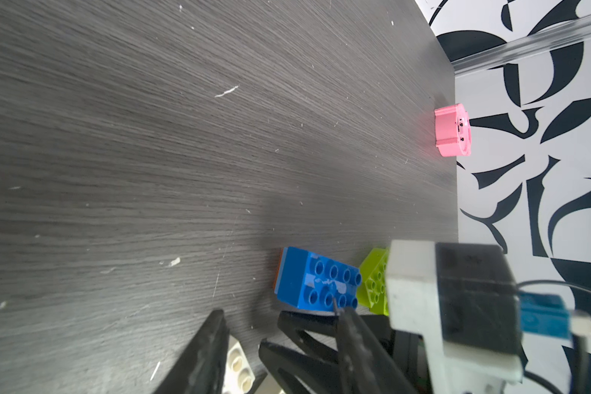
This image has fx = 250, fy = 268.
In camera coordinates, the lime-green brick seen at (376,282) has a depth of 28.8 cm.
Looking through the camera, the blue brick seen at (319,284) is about 17.4 cm away.
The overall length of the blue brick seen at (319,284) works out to 6.5 cm.
